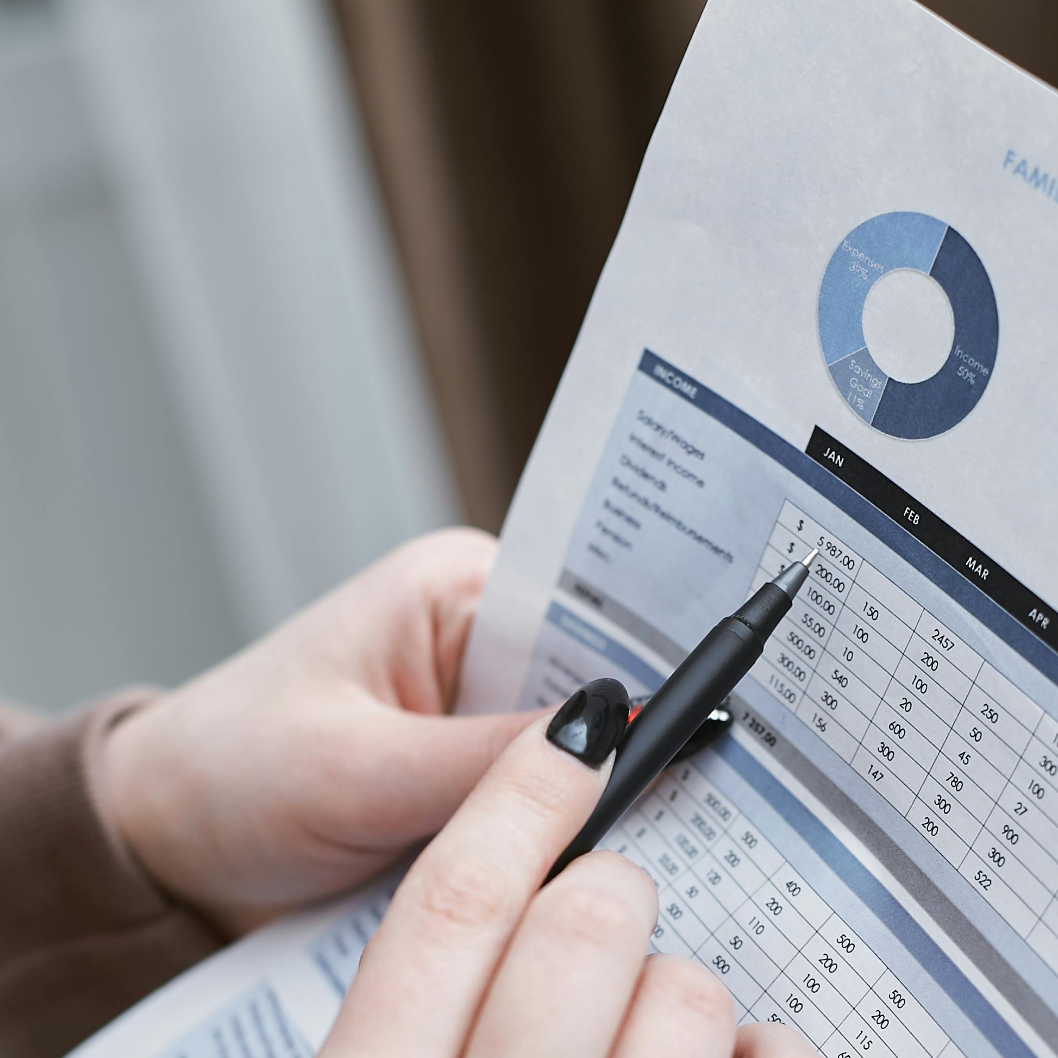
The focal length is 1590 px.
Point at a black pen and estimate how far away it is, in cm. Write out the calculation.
Position in the image: (688, 702)
Edge pixels: (548, 878), (816, 548)
Size in pixels = sqrt((816 - 548)^2 + (878 - 548)^2) = 425 px
Physical size: about 6.5 cm
Depth = focal length * physical size / size in pixels = 1590 * 6.5 / 425 = 24.3 cm
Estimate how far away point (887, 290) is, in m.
0.239
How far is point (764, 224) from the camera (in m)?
0.250
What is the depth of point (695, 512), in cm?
26.7
